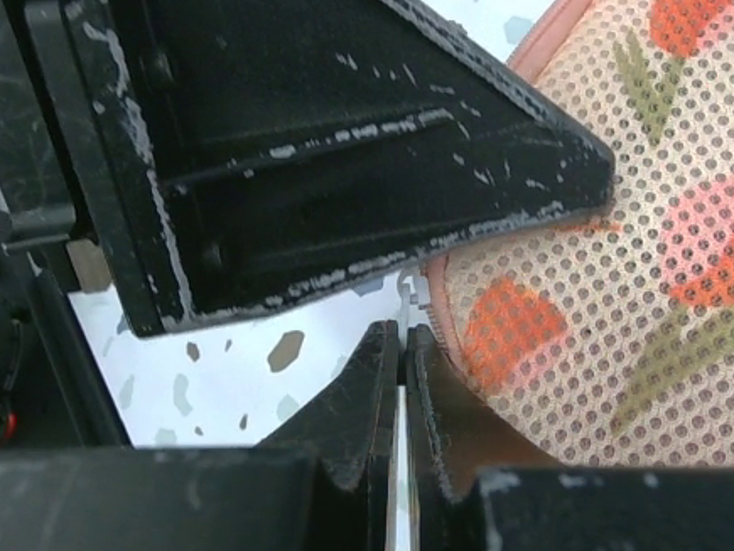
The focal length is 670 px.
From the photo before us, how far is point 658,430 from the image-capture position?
115 mm

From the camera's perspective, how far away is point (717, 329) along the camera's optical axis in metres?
0.115

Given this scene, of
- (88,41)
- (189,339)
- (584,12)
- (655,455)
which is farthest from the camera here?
(189,339)

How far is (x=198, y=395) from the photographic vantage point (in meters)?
0.291

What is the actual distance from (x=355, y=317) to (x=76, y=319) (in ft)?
0.579

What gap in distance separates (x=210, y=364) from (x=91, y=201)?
0.674 feet

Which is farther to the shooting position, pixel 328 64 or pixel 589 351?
pixel 589 351

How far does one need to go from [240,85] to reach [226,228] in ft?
0.078

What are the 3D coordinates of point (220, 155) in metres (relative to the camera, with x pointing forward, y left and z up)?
(0.103, 0.022, 0.018)

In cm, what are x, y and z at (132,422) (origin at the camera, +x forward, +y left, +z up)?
(31.0, 10.6, -6.7)

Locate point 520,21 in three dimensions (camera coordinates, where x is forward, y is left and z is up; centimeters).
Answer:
(24.3, -5.7, 9.5)

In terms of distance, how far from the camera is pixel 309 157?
0.348 feet

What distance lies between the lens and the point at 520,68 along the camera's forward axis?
140 mm

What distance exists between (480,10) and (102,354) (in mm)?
238

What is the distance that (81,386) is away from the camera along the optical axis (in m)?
0.331

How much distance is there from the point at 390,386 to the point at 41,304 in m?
0.311

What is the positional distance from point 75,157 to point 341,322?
172 mm

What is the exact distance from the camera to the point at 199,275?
4.20 inches

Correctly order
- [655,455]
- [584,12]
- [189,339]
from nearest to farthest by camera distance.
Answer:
[655,455] < [584,12] < [189,339]

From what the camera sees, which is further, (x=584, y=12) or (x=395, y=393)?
(x=584, y=12)

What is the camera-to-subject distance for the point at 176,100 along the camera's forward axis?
10.0 cm

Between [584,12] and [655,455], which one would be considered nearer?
[655,455]

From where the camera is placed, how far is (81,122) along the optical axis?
89mm
